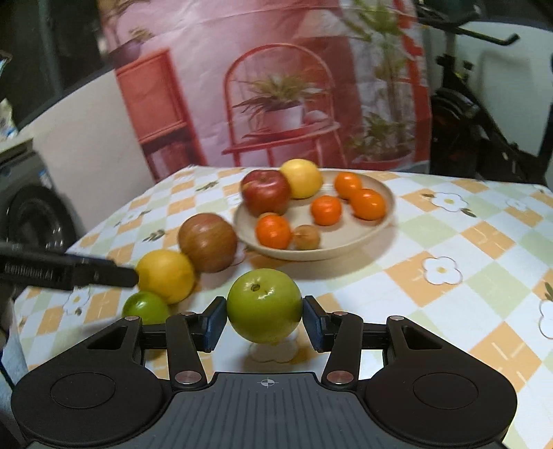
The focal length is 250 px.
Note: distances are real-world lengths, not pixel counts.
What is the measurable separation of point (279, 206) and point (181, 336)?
0.240 m

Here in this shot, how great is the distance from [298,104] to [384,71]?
416mm

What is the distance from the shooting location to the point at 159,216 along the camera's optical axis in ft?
1.438

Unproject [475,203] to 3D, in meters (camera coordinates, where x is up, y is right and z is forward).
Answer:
(0.051, 0.281, 0.256)

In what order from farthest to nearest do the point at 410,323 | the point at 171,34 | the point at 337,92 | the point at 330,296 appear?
the point at 337,92 > the point at 171,34 > the point at 330,296 > the point at 410,323

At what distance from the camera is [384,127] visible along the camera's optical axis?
36.53 inches

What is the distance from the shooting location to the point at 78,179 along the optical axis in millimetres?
1041

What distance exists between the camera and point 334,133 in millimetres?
912

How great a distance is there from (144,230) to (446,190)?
483 millimetres

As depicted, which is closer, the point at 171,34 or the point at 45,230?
the point at 171,34

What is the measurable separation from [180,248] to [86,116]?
3.853 feet

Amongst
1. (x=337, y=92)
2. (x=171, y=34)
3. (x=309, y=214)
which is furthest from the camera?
(x=337, y=92)

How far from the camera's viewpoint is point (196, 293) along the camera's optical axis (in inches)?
9.91

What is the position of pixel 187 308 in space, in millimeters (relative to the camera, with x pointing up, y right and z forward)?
(-64, -74, 236)

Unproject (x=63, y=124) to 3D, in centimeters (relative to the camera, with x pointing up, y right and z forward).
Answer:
(57.9, -99.1, 88.0)

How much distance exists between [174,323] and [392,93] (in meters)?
1.148

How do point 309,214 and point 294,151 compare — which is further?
point 294,151

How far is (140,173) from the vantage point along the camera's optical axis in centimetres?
111.5

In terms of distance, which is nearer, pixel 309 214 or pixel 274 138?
pixel 309 214

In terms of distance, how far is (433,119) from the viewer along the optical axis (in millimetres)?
964

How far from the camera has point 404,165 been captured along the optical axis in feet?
3.401

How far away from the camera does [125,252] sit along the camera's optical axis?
35.9 centimetres

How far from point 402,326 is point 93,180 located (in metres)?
1.390
